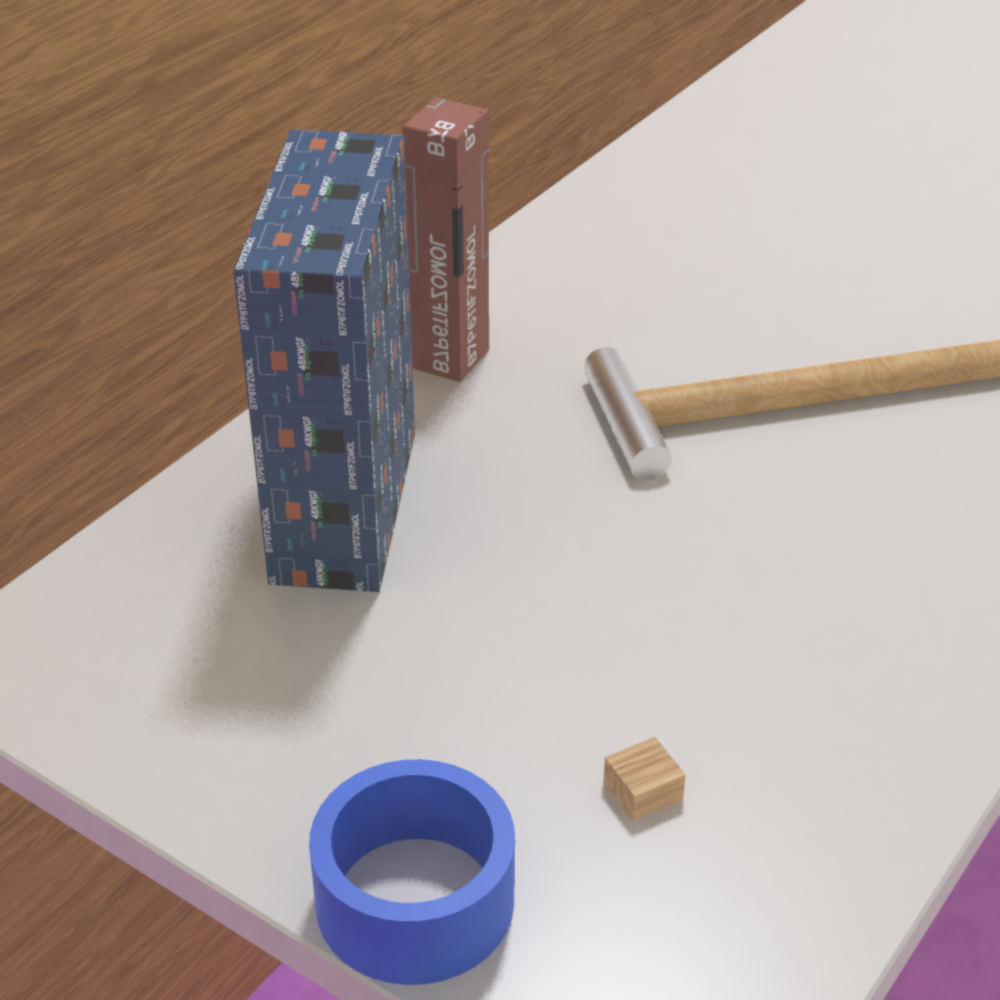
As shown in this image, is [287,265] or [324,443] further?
[324,443]

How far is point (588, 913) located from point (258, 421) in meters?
0.314

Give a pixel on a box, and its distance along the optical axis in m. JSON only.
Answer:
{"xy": [329, 357], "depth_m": 0.917}

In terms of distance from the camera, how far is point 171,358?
139.7 centimetres

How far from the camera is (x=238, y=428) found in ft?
3.746

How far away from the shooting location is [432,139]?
1.073 metres

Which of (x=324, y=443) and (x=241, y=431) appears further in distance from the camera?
(x=241, y=431)

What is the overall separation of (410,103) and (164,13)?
0.333 m

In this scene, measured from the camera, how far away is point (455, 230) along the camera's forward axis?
110.6 centimetres

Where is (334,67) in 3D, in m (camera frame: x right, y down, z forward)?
(-0.134, -0.351, 1.430)

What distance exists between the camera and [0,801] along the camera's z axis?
1.428 meters

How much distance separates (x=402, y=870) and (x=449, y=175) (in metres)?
0.440

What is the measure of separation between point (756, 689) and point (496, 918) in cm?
22.2

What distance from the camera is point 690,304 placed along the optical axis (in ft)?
4.118

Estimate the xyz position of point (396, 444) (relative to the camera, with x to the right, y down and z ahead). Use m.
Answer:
(-0.062, -0.033, 1.050)

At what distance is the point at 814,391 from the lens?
1.146m

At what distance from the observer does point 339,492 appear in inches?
38.39
